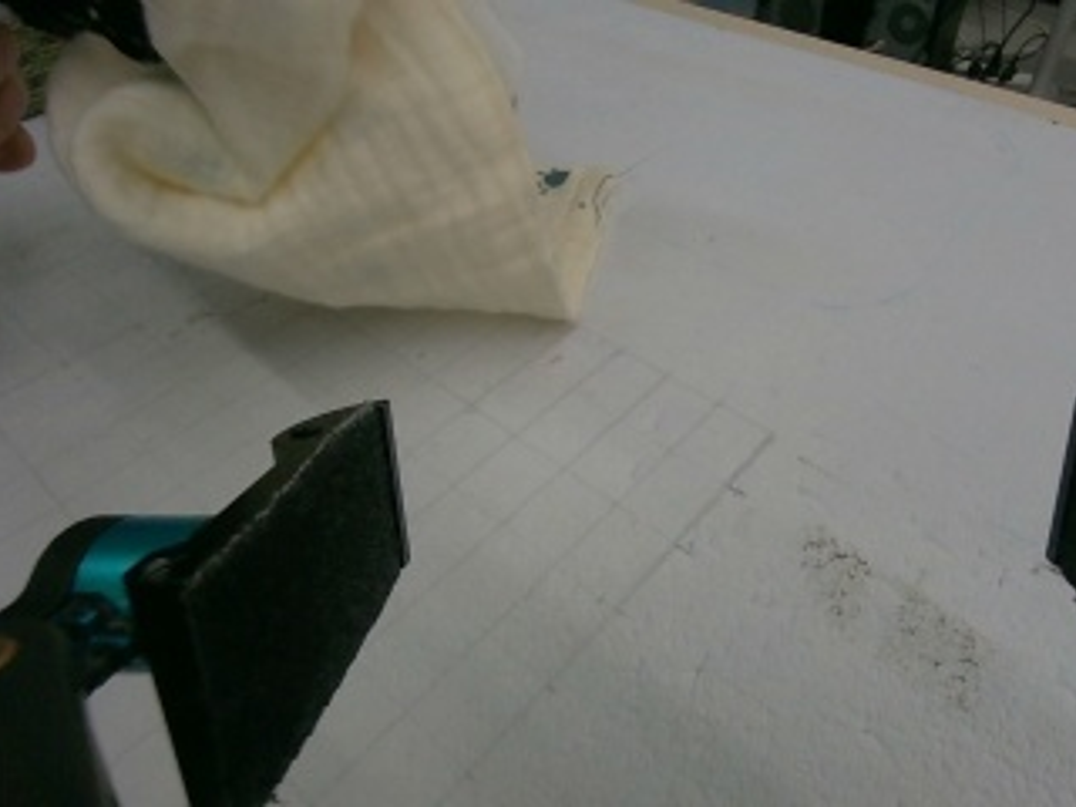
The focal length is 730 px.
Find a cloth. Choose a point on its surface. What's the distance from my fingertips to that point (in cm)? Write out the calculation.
Where the fingertips would meet: pixel (706, 445), depth ≈ 11.2 cm
Cloth: pixel (304, 159), depth ≈ 20.1 cm
Forward = object depth - fingertip depth = 20.1 - 11.2 = 8.9 cm
Right of the fingertips ≈ -10.4 cm
Down from the fingertips ≈ -7.4 cm
Straight-line distance = √(forward² + right² + down²) = √(8.9² + (-10.4)² + (-7.4)²) = 15.6 cm
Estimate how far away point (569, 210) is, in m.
0.299
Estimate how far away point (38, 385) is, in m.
0.228
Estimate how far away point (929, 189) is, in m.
0.312
